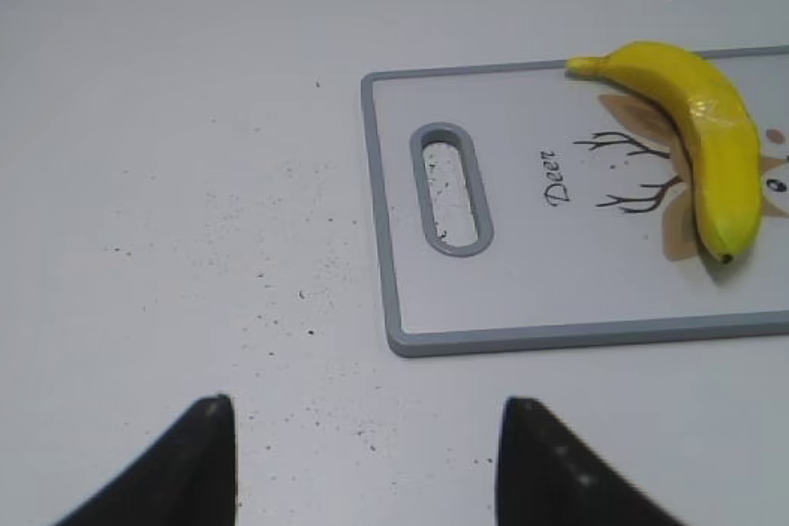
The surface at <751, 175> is 3.6 cm above the table.
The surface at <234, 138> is 0.0 cm above the table.
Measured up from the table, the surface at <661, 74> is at 3.3 cm.
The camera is 32.9 cm above the table.
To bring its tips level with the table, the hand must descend 21.5 cm.
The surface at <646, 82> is 2.3 cm above the table.
